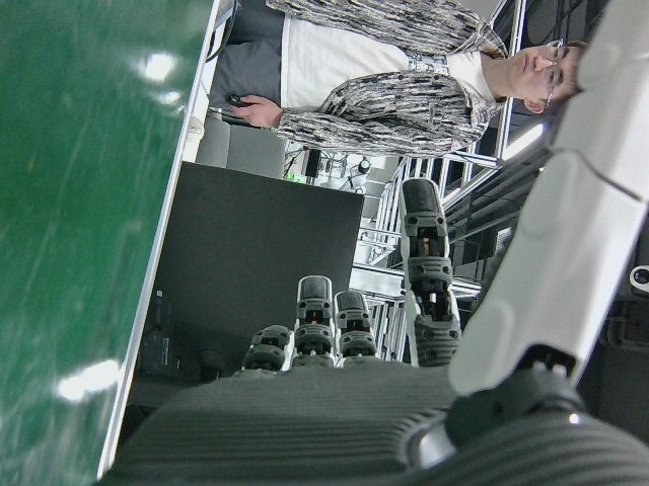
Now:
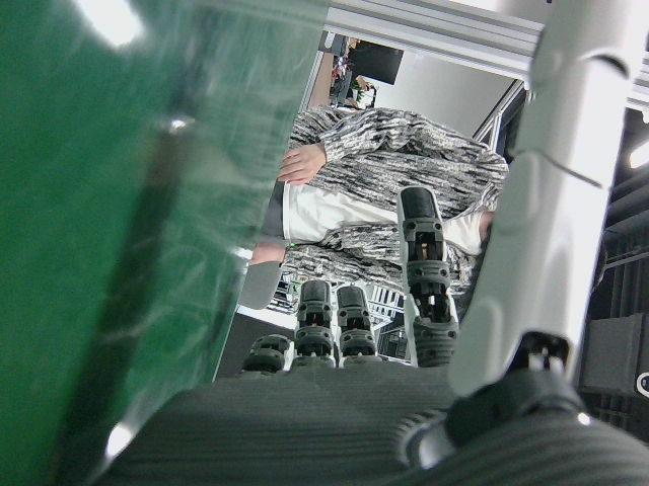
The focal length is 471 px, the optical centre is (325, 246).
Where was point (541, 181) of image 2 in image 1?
moved
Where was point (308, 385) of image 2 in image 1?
on the gripper
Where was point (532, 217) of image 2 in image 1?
moved
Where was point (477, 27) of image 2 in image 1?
out of view
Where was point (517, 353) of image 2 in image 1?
moved
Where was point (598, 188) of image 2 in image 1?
moved
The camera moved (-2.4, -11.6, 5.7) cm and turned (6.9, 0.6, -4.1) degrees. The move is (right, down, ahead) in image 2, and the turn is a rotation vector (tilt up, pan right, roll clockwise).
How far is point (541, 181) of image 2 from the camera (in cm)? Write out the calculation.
In image 1: it moved, so can't triangulate
Depth ≈ 7.6 cm
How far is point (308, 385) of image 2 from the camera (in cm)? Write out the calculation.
In image 1: it moves with the camera, so can't triangulate
Depth ≈ 9.7 cm
